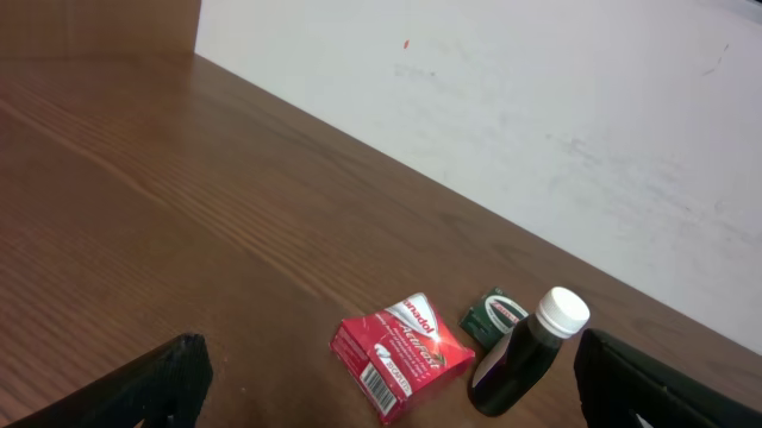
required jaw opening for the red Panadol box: 3.2 inches.
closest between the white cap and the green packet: The white cap.
